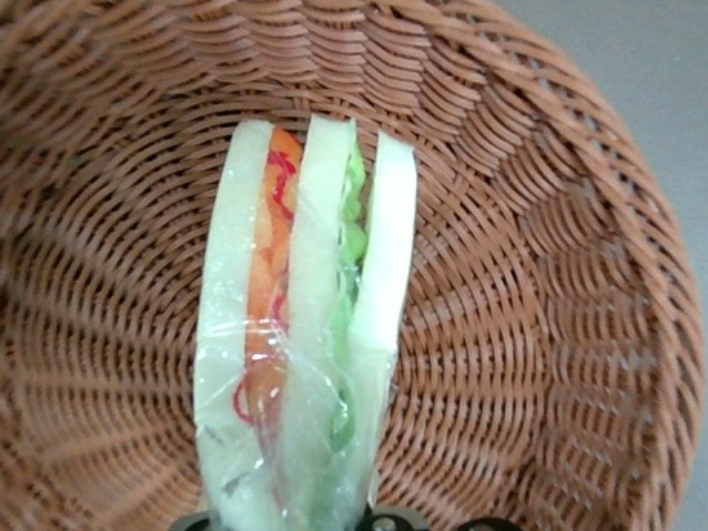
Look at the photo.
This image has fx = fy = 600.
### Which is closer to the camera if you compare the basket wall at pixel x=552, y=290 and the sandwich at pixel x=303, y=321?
The sandwich.

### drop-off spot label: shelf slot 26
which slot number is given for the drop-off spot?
slot 26

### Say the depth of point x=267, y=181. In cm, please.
15.3 cm.

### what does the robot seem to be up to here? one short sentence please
it seems to be putting a sandwich into a basket or taking it out.

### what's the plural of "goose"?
geese

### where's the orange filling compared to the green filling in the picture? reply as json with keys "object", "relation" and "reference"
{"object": "orange filling", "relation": "left of", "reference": "green filling"}

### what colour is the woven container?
reddish brown

